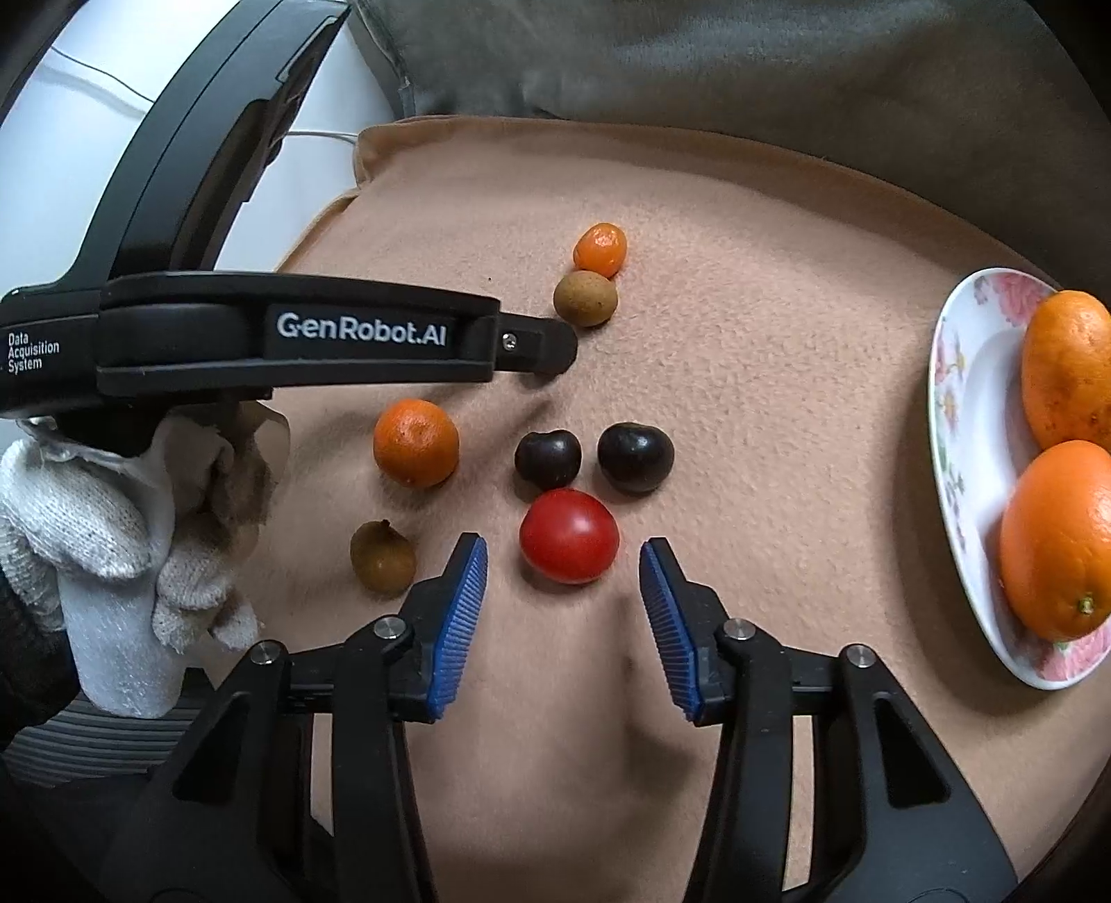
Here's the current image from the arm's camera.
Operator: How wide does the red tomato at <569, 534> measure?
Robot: About 3.2 cm across.
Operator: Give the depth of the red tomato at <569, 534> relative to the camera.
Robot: The red tomato at <569, 534> sits about 13.2 cm away.
